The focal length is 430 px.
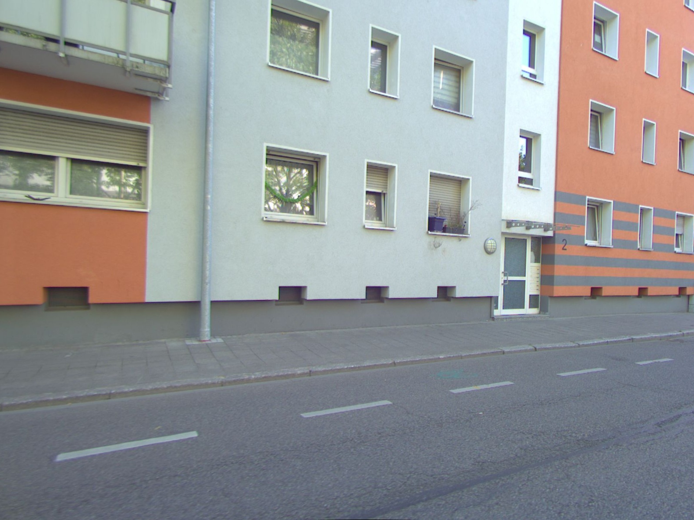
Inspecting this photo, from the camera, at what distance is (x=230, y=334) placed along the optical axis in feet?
25.4

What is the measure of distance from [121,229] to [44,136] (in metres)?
1.69

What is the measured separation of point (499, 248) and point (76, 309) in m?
9.45

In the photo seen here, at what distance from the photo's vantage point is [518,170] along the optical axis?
37.3ft

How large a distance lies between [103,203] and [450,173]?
7.16 m

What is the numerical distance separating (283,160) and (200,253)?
272 centimetres

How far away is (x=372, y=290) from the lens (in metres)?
9.45

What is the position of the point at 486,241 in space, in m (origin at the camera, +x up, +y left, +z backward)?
(0.44, -3.45, -10.39)

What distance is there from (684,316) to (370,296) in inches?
401

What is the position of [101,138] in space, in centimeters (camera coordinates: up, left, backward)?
(188, 392, -706)

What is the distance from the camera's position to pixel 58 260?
6.57 m

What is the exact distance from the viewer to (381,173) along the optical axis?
30.9ft

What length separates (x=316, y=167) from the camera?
28.5 feet

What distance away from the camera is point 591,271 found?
1245 centimetres

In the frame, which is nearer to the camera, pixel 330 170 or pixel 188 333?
pixel 188 333

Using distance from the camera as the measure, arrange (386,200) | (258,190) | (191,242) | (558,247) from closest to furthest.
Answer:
1. (191,242)
2. (258,190)
3. (386,200)
4. (558,247)

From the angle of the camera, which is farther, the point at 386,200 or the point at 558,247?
the point at 558,247

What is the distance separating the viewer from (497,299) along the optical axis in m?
11.3

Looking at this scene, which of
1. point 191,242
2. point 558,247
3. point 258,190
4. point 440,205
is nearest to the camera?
point 191,242

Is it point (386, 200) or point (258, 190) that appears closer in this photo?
point (258, 190)

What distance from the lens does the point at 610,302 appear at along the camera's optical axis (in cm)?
1317

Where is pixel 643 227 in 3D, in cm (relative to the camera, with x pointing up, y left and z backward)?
(106, -999, -1389)

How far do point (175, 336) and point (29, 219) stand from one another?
2657mm
